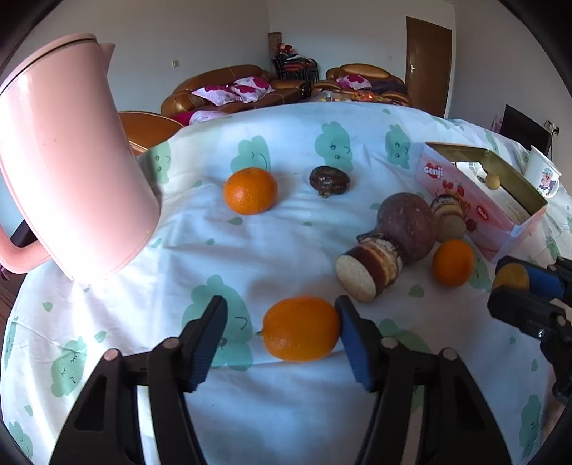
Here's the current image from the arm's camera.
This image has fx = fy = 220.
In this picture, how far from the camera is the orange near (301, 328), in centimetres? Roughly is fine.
10 centimetres from the camera.
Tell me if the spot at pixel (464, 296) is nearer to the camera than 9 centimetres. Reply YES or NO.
NO
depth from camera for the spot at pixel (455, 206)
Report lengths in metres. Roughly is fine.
Looks like 0.14 metres.
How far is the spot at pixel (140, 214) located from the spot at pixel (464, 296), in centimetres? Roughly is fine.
It comes to 29 centimetres.
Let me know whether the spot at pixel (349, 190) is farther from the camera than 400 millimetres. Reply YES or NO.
NO
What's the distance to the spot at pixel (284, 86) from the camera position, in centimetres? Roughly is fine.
Roughly 269 centimetres.
